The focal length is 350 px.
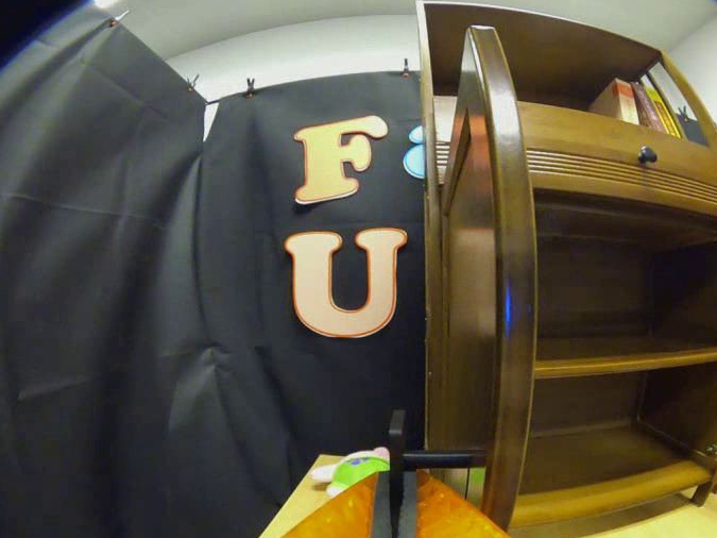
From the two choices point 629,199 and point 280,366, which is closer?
point 629,199

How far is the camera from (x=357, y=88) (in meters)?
1.00

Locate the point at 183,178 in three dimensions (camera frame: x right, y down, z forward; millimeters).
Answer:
(-511, -316, 870)

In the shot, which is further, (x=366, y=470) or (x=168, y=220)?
(x=168, y=220)

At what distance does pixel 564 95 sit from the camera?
72.0 cm

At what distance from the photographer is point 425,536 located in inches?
2.67

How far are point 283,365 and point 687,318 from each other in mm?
1047

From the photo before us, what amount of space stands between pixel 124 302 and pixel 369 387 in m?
0.69

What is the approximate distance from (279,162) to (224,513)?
1.20 m

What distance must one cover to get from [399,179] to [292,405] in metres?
0.81

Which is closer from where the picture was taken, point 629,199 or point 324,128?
point 629,199

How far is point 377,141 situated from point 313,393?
2.805ft

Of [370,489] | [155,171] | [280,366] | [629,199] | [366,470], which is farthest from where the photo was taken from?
[280,366]

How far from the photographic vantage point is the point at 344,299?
90.6 centimetres

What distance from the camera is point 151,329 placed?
71.0cm

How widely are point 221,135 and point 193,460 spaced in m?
1.10

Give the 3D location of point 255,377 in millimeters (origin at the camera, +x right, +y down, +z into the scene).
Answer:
(-313, 352, 924)

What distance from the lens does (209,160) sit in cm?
96.2

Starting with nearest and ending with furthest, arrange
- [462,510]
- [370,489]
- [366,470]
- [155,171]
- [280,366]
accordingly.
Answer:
[462,510] → [370,489] → [366,470] → [155,171] → [280,366]

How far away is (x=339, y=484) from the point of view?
559 millimetres

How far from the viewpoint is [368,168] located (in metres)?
0.93

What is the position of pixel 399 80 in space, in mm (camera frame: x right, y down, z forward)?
(113, -733, 983)

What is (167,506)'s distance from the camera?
560mm
